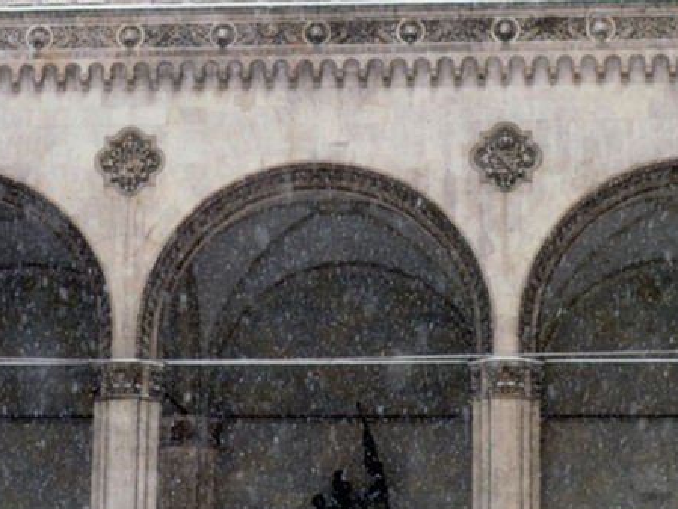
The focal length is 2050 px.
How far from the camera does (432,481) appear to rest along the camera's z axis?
37.0 metres

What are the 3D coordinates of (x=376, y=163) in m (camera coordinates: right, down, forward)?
(0.58, -1.39, 31.56)

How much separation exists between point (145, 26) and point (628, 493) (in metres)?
11.9

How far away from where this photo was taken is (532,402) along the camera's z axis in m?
30.9

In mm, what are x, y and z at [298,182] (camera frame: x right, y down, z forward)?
(-634, -1125, 31947)

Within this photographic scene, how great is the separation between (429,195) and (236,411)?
7692 mm

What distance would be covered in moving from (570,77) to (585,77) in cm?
23

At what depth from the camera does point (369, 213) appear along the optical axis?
113 ft

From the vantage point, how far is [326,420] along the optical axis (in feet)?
123

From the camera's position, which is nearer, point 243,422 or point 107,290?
point 107,290

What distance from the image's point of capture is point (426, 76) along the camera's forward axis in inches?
1251

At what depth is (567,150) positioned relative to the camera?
31.4m

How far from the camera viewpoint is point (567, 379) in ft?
120

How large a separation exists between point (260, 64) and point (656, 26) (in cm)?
612

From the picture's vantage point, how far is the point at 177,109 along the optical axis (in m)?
32.1

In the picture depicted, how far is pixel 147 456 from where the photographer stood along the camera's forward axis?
31386 millimetres

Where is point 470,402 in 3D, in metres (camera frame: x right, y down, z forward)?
(2.17, 2.44, 33.75)

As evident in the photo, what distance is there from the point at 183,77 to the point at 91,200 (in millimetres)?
2398

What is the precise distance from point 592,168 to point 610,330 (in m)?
6.07
